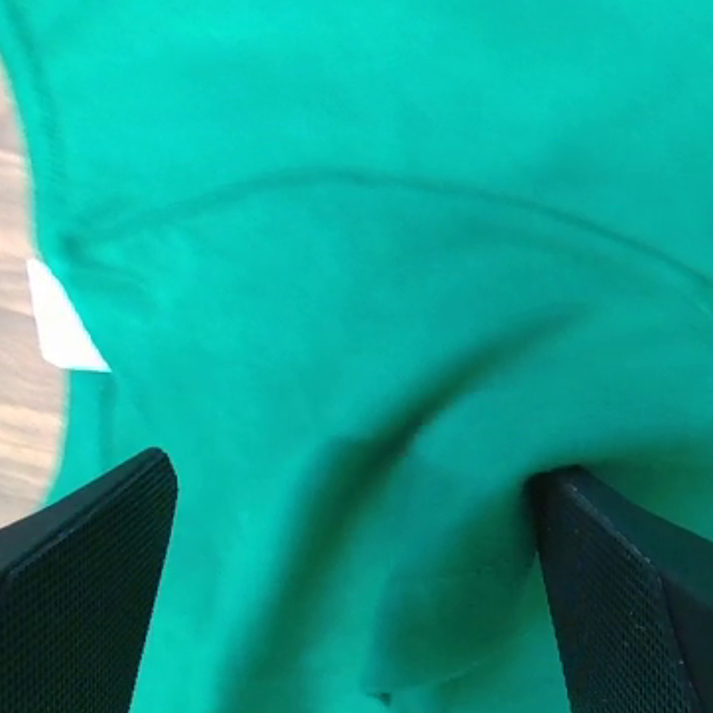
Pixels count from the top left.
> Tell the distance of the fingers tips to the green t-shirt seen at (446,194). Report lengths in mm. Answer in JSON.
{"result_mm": 59}
